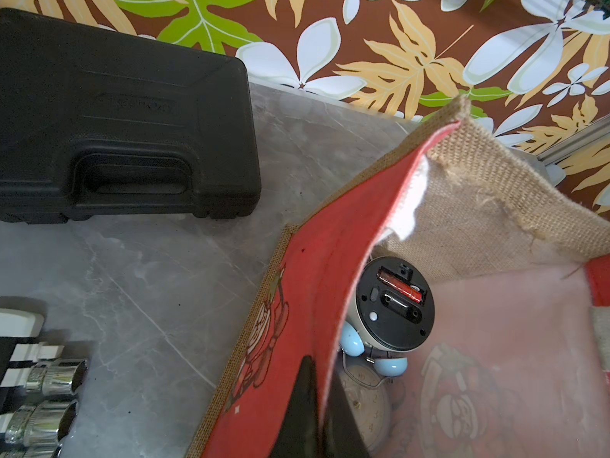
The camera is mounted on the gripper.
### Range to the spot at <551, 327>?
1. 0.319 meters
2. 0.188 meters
2

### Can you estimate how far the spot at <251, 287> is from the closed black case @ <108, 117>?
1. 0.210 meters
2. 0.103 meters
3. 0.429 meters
1

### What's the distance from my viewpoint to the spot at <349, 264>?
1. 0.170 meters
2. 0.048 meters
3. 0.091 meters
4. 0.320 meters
3

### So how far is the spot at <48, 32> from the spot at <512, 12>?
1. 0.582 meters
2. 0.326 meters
1

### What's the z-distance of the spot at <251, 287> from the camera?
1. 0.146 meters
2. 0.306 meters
2

